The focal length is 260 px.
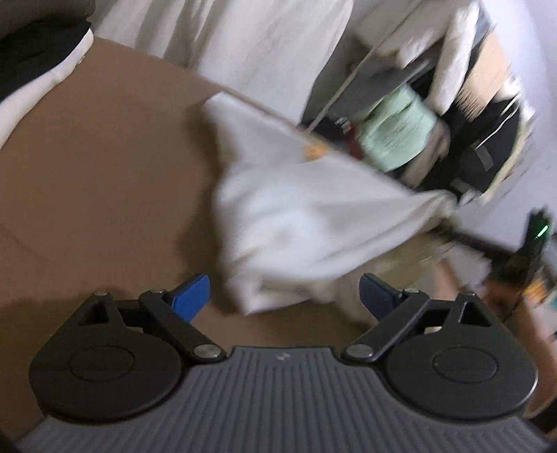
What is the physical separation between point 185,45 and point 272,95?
0.374m

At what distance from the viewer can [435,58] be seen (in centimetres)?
88.1

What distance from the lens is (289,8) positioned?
2.238 ft

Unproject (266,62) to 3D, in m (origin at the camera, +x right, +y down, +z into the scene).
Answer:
(-0.051, -0.574, 0.800)

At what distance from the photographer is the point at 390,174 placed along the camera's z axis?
1.531 meters

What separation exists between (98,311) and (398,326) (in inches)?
4.04

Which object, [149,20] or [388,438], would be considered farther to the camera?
[149,20]

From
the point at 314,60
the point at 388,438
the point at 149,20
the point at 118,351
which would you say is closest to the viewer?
the point at 388,438

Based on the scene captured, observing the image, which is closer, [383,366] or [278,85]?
[383,366]

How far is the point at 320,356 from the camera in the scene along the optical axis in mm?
63

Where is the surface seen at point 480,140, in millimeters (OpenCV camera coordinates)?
(1380, -589, 1365)

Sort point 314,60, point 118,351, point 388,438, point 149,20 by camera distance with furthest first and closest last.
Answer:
point 314,60 → point 149,20 → point 118,351 → point 388,438

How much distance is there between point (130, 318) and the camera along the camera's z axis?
0.262ft

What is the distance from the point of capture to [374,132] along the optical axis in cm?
133.4

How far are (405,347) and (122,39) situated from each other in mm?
1012

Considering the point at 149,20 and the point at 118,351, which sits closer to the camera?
the point at 118,351

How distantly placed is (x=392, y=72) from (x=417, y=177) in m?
0.741

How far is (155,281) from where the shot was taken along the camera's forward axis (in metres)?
0.185

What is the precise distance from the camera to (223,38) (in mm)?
673

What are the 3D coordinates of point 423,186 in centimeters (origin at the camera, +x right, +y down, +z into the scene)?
(96.4, -27.1, 158.9)

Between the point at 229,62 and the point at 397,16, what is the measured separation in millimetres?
911

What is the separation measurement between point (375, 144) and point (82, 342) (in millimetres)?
1521

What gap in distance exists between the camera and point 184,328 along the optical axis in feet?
0.245
